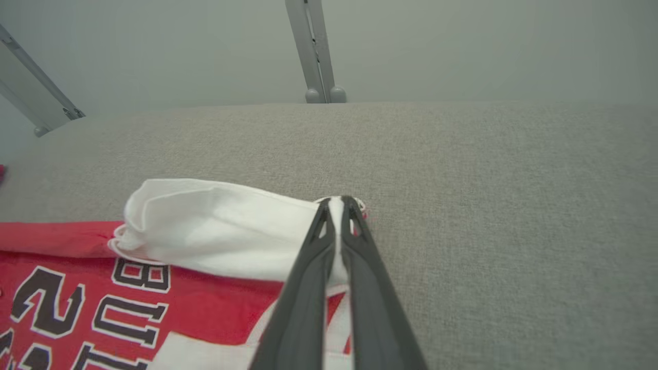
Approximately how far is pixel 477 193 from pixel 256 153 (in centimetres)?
21.9

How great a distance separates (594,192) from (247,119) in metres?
0.373

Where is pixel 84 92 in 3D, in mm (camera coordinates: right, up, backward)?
(-881, 333, -871)

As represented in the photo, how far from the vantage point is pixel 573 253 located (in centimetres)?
15.7

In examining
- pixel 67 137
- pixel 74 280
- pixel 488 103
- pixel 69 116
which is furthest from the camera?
pixel 69 116

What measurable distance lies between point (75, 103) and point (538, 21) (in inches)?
56.54

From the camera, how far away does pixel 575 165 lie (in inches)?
8.15

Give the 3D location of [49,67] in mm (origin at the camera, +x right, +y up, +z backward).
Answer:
(-964, 407, -810)

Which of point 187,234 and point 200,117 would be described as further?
point 200,117

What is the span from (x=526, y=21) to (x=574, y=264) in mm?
497

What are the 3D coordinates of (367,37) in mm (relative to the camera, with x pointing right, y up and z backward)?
(82, 316, -537)

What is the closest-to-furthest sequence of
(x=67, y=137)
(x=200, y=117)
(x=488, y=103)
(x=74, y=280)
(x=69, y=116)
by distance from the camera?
(x=74, y=280) < (x=488, y=103) < (x=200, y=117) < (x=67, y=137) < (x=69, y=116)

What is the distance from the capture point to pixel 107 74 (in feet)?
2.557

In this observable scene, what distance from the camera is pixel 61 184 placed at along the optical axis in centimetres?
31.2

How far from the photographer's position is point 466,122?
0.888 ft

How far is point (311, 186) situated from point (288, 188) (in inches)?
0.83

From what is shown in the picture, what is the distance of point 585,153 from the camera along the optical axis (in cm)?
21.5

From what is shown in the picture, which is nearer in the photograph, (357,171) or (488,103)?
(357,171)

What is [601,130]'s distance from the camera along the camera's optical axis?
0.236m

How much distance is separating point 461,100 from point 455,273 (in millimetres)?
540

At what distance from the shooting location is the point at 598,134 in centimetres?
23.1

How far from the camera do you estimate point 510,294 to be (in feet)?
0.483
